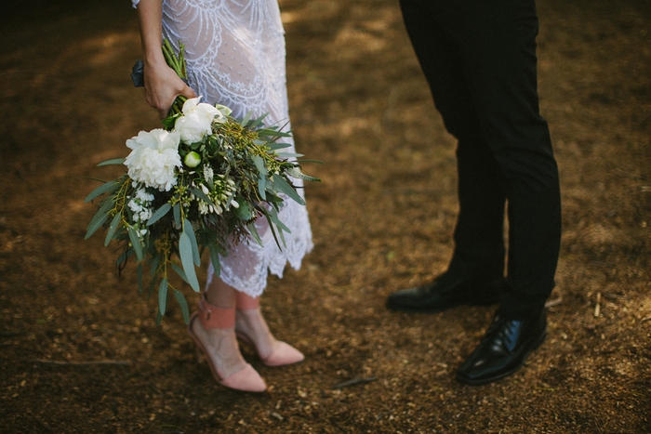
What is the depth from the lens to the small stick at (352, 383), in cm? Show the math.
Opposite edges: (332, 387), (376, 377)
Actual size across the line of sight ≈ 16.5 cm
Size in the image = √((376 - 332)² + (387 - 377)²) = 45 px
Focal length ≈ 530 px
Distance = focal length · actual size / size in the image = 530 · 16.5 / 45 = 194.3 cm
